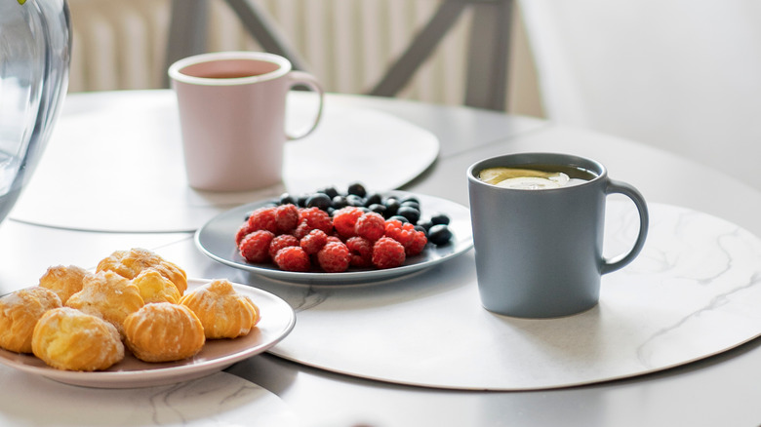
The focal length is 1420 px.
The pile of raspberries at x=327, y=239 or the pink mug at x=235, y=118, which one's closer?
pile of raspberries
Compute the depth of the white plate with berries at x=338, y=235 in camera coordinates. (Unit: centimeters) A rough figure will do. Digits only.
91
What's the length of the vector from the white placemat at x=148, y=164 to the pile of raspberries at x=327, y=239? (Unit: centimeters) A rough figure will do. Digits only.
31
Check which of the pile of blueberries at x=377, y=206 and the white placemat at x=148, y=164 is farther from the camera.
white placemat
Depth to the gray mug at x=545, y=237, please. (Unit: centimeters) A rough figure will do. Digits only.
81
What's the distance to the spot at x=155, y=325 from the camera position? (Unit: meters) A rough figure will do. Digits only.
0.74
